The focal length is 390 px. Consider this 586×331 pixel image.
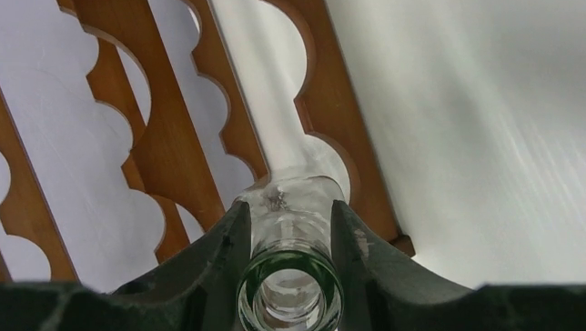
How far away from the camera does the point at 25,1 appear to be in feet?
1.665

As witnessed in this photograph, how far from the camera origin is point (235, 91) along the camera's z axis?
0.453 metres

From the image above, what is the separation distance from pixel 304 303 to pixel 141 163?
0.136 metres

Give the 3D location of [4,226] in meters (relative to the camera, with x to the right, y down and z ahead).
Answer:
(-0.260, 0.055, 0.355)

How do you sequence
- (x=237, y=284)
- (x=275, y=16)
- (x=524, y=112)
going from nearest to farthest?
(x=237, y=284), (x=524, y=112), (x=275, y=16)

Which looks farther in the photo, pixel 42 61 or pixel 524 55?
pixel 42 61

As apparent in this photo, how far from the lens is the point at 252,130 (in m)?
0.458

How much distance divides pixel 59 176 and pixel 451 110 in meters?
0.456

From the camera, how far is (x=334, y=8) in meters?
0.261

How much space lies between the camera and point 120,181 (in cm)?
49.9

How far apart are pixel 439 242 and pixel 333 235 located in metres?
0.145

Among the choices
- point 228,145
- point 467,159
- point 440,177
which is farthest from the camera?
point 228,145

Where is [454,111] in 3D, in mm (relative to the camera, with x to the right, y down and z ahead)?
(85, -28, 205)

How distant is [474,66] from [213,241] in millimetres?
152

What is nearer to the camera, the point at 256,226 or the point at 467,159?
the point at 256,226

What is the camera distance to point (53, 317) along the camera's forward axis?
0.110 feet

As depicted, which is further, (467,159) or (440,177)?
(440,177)

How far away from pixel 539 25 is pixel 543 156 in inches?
2.23

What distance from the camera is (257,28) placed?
37.1 cm

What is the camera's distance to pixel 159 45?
0.713 ft

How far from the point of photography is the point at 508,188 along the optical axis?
0.634ft

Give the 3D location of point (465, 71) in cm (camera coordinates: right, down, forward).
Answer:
(8.4, -4.6, 19.0)

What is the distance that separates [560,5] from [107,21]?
211 millimetres
